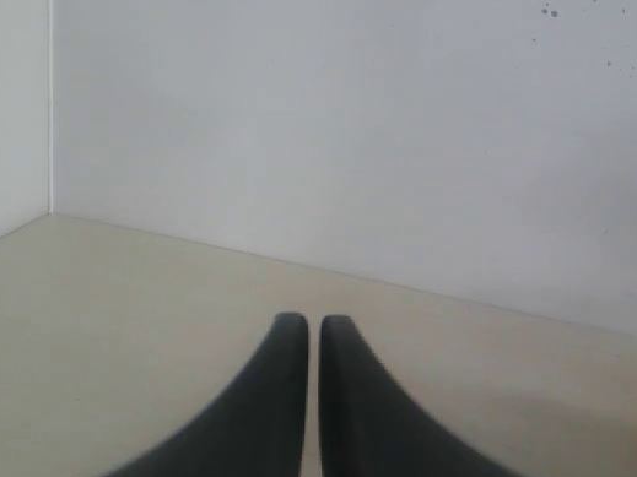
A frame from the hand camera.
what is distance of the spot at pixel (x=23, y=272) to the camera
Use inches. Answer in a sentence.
Seen from the camera, the spot at pixel (x=23, y=272) lies at a depth of 20 inches.

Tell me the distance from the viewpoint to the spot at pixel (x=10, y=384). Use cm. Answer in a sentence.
In this image, the depth of the spot at pixel (x=10, y=384) is roughly 37 centimetres.

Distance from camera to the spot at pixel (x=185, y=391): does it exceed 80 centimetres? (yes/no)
no

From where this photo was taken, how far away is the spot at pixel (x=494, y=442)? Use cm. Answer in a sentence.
Seen from the camera, the spot at pixel (x=494, y=442) lies at a depth of 38 centimetres.

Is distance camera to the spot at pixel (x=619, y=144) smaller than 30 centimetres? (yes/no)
no

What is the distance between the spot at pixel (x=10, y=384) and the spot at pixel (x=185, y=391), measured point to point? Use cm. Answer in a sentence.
The straight-line distance between the spot at pixel (x=10, y=384) and the spot at pixel (x=185, y=391) is 10 centimetres.

